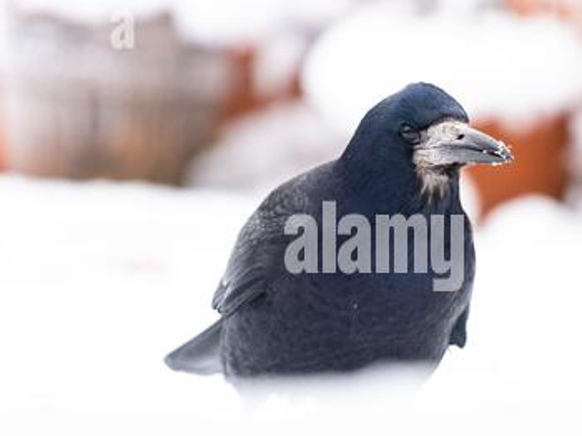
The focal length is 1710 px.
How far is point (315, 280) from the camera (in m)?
1.50
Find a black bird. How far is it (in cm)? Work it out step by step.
Pixel: (360, 300)
Opposite edges: (240, 376), (469, 127)
Span in pixels = √((469 − 240)² + (376 − 127)²) = 338 px
Real span ≈ 30.0 cm
Depth = focal length × real span ÷ span in pixels = 1710 × 30.0 ÷ 338 = 151.8 cm
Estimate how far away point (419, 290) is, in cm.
151.1
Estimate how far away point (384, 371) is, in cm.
153.9
